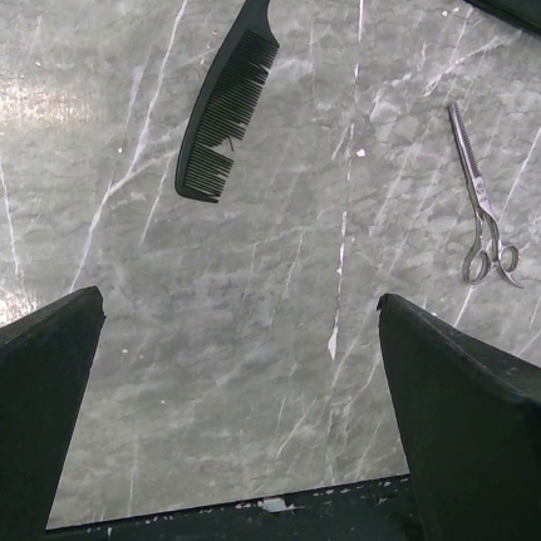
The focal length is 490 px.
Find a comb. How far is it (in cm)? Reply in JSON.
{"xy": [231, 85], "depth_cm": 31.2}
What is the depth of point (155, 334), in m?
0.318
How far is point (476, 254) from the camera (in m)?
0.391
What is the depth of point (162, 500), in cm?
33.5
